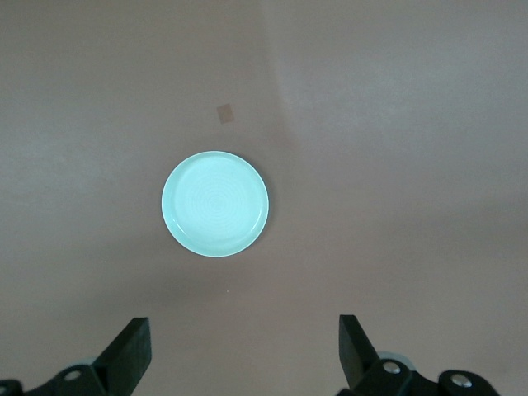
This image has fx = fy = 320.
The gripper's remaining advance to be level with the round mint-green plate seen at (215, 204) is forty centimetres.
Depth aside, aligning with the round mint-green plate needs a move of eight centimetres left and two centimetres up.
